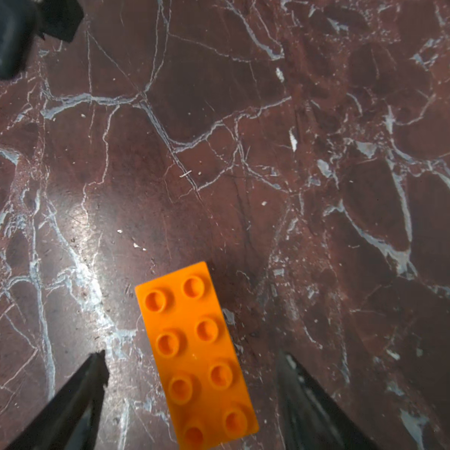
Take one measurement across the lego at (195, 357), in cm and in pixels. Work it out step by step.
True size ≈ 3.1 cm
Edges: (158, 369), (233, 346)
Apparent size = √((233 − 158)² + (369 − 346)²) = 78 px
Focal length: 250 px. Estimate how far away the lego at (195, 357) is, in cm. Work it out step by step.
Depth = focal length × true size / apparent size = 250 × 3.1 / 78 = 9.9 cm
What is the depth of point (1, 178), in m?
0.19
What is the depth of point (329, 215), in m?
0.17
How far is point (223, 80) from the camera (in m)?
0.19
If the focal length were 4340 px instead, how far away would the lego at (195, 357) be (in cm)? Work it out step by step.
Depth = focal length × true size / apparent size = 4340 × 3.1 / 78 = 172.5 cm
